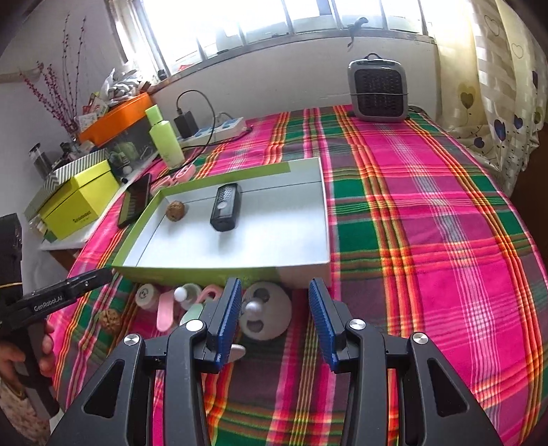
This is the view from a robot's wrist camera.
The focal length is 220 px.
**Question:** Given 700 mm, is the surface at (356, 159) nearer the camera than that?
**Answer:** yes

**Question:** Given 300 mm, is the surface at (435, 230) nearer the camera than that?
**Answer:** yes

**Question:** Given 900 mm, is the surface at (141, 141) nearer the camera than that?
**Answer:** yes

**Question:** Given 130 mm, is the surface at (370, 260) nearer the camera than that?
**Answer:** no

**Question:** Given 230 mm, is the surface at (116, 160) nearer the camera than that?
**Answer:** no

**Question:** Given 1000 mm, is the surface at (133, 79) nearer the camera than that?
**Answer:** yes

